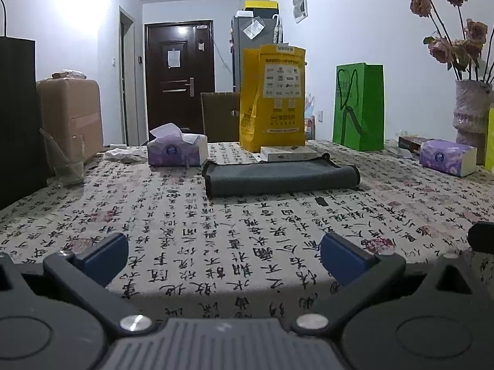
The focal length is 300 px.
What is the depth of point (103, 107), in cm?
304.7
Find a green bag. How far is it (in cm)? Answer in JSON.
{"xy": [360, 82], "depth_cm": 82.6}
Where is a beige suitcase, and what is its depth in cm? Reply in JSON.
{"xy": [70, 102], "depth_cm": 64.3}
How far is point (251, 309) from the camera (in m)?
0.27
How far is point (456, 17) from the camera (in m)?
0.74
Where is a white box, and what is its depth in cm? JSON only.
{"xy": [270, 153], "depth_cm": 74.5}
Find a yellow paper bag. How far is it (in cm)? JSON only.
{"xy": [272, 70], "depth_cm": 80.1}
